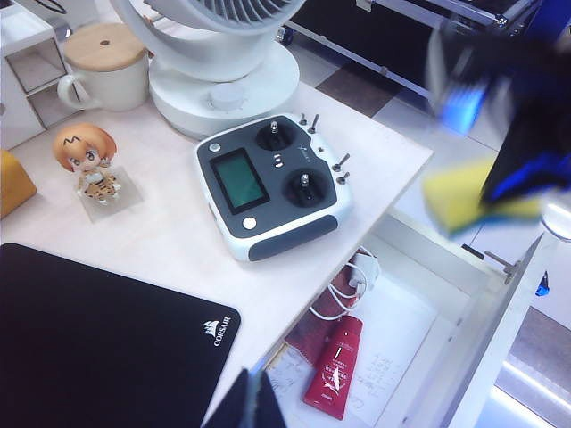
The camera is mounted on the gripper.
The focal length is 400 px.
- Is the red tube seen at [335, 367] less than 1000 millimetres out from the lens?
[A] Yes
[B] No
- [A] Yes
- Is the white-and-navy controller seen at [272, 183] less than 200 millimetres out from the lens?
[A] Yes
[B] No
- [B] No
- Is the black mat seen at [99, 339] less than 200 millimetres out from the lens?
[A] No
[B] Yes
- [A] No
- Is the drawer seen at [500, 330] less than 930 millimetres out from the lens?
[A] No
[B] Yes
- [B] Yes
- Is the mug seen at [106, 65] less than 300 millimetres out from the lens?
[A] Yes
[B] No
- [B] No
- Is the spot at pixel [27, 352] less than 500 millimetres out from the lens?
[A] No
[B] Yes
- [B] Yes
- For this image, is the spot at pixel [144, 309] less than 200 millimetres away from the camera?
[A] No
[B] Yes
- [A] No
